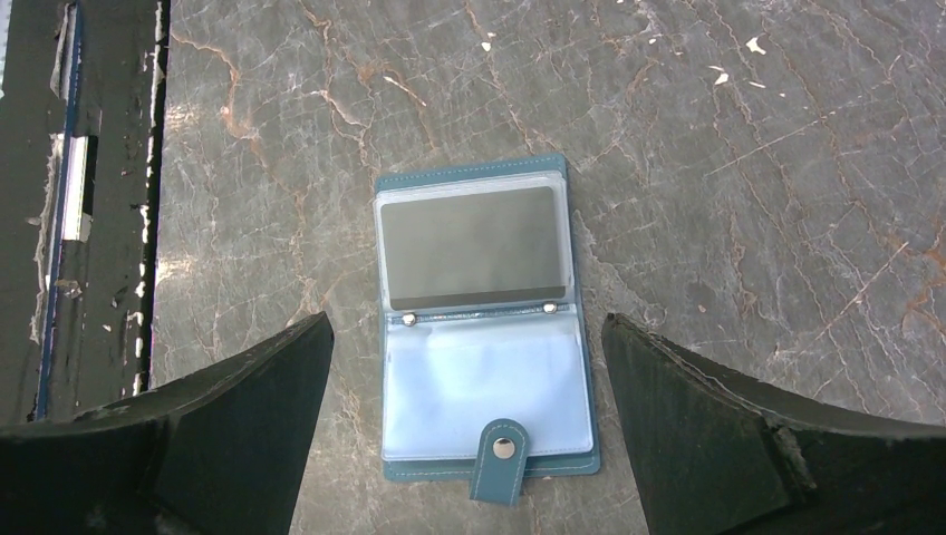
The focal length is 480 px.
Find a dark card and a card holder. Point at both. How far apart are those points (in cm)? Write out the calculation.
Dark card: pixel (469, 246), depth ≈ 23.4 cm
Card holder: pixel (480, 323), depth ≈ 23.9 cm
Offset across the image ≈ 3.8 cm
Depth offset = 23.9 - 23.4 = 0.5 cm
Distance = √(offset across the image² + depth offset²) = √(3.8² + 0.5²) = 3.8 cm
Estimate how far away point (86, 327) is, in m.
0.282
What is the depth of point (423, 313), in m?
0.243
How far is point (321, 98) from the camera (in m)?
0.288
